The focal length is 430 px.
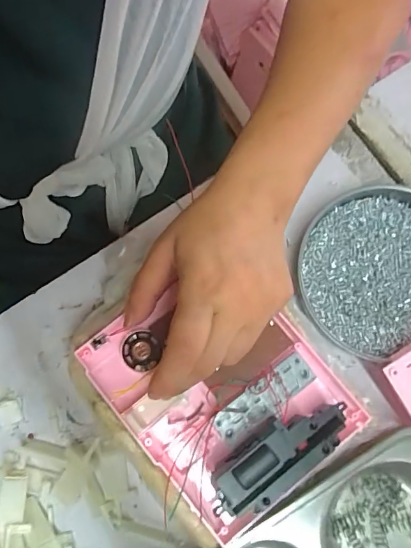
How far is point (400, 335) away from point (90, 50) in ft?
0.932

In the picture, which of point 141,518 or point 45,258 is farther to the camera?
point 45,258

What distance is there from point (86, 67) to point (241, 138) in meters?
0.105

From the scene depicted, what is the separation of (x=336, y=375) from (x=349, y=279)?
0.285 ft

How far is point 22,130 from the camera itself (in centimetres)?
24.6

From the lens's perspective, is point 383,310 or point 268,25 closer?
point 383,310

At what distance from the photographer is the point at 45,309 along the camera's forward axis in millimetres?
331

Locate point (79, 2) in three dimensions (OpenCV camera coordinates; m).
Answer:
(-0.062, -0.131, 0.219)

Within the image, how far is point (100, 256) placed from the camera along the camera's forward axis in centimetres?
34.7

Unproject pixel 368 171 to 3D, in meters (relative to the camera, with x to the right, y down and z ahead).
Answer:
(0.136, -0.084, 0.386)

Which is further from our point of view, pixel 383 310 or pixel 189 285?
pixel 383 310

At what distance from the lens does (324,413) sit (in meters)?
0.279

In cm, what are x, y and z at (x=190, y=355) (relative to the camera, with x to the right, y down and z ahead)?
(-0.9, 4.7, 23.9)

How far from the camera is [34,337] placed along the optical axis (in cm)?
32.4

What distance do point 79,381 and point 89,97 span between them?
18.0 cm

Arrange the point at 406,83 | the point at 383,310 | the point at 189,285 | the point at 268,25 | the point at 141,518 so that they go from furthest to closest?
the point at 268,25, the point at 406,83, the point at 383,310, the point at 141,518, the point at 189,285

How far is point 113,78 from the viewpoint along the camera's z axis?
10.10 inches

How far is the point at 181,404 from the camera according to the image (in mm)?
290

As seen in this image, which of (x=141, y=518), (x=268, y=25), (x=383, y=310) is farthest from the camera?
(x=268, y=25)

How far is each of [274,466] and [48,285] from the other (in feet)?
0.711

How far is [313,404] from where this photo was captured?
0.304 meters

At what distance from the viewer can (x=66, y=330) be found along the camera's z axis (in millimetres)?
328

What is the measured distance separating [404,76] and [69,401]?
393mm
